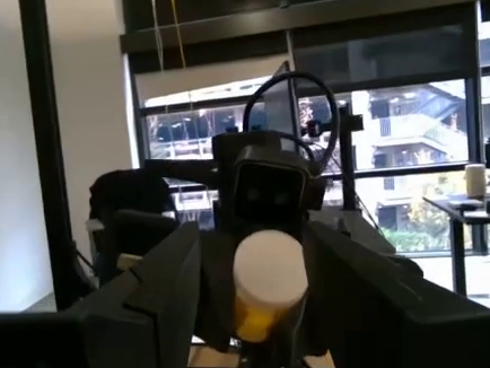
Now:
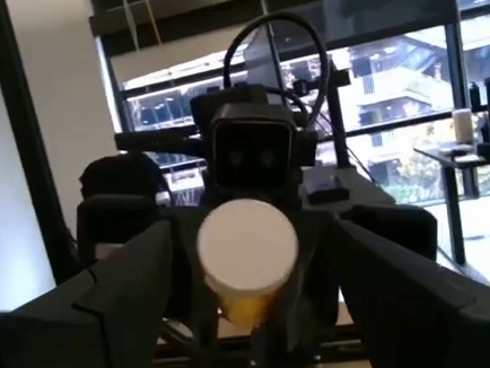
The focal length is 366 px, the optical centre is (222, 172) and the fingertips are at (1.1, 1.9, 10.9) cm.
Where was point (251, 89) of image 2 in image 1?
[267, 134]
